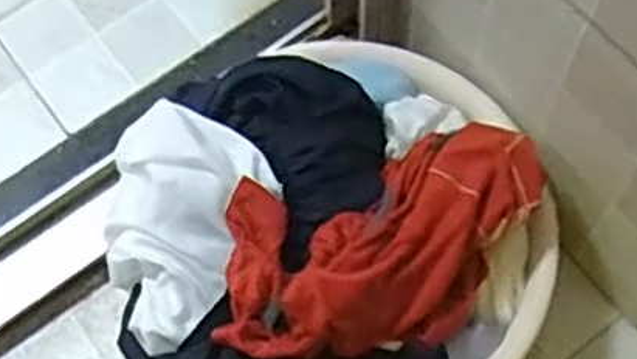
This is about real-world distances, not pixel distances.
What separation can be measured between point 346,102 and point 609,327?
299mm

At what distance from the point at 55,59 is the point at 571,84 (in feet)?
1.61

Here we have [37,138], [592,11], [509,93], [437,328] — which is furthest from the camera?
[37,138]

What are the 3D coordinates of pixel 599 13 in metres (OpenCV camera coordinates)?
(0.168, -0.100, 0.585)

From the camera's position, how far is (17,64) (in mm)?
902

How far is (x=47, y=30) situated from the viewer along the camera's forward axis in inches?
36.06

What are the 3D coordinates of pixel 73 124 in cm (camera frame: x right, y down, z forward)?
(-22.5, -5.1, 87.5)

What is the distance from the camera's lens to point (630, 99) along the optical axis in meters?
0.61

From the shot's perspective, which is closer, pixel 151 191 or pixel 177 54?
pixel 151 191

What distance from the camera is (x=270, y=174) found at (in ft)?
2.26

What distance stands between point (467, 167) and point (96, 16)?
42.5cm

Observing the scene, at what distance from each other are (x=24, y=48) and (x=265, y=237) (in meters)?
0.38

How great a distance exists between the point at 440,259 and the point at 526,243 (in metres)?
0.10

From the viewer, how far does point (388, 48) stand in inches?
30.29

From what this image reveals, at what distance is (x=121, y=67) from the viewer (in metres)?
0.89

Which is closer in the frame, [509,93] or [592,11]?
[592,11]

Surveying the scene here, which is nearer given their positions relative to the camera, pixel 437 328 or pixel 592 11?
pixel 592 11

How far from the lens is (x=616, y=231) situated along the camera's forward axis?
2.361 feet

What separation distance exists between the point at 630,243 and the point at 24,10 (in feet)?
1.95

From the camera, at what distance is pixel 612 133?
65.0cm

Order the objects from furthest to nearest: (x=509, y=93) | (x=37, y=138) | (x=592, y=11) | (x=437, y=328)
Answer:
(x=37, y=138) > (x=509, y=93) > (x=437, y=328) > (x=592, y=11)

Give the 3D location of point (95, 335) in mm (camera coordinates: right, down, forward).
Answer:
(-192, 134, 819)

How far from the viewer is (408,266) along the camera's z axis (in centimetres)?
64.0
